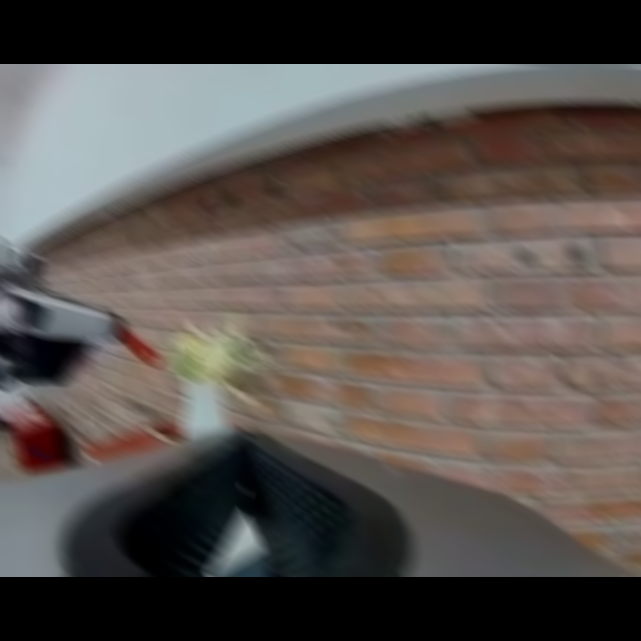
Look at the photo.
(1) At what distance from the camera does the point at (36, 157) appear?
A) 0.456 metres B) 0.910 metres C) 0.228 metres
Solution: B
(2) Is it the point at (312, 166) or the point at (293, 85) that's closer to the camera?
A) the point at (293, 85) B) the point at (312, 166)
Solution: A
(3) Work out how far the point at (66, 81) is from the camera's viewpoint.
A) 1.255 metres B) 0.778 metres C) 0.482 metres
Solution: B
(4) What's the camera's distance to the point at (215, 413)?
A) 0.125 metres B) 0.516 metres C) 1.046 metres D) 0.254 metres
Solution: B
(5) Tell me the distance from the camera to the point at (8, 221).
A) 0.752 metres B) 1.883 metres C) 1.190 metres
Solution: C
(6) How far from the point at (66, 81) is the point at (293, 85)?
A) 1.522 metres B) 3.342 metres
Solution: A
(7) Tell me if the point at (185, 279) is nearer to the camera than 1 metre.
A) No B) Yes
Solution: B
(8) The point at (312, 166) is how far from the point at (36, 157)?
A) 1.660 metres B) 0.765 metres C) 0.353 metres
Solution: A
